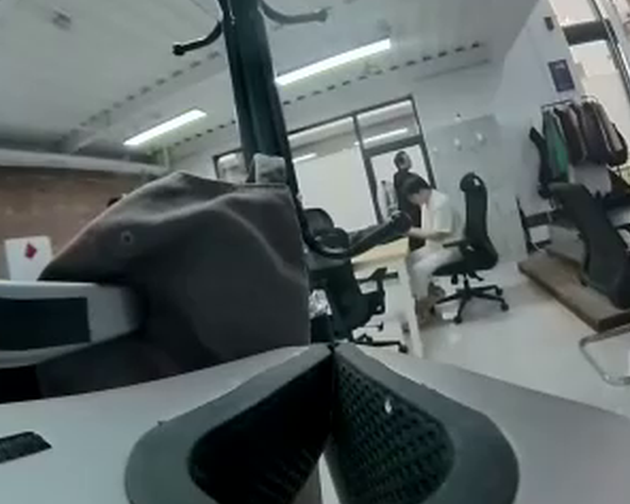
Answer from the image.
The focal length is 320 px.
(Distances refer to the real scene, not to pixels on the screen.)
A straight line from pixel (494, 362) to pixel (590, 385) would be 1.9 feet long.
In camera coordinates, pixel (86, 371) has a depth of 0.4 feet.
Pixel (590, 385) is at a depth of 3.9 feet.
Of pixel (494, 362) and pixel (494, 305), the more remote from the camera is pixel (494, 305).
